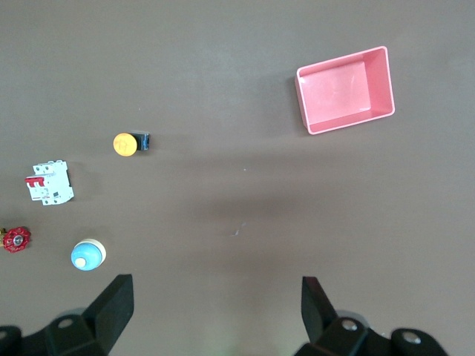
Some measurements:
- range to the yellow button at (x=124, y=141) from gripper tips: 380 mm
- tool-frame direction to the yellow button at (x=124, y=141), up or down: up
